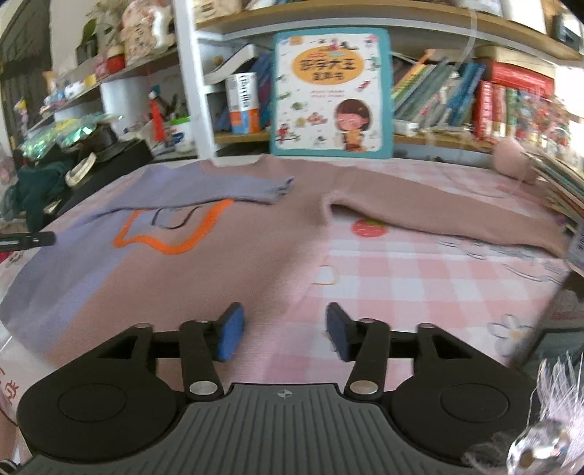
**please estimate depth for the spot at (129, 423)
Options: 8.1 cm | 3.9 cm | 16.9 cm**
3.9 cm

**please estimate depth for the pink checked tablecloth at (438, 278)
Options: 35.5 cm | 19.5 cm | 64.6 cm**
19.5 cm

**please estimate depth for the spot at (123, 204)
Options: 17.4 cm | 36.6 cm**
36.6 cm

